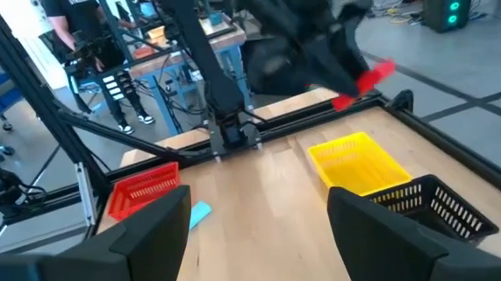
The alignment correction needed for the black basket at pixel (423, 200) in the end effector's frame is 28.0 centimetres to the right and 15.8 centimetres down.
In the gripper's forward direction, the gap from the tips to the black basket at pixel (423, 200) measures 28.0 centimetres.
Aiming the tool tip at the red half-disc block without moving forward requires 14.8 centimetres to the right and 2.3 centimetres up.
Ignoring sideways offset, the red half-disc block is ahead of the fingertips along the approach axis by 23.6 centimetres.
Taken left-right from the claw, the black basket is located 28.0 centimetres to the right.
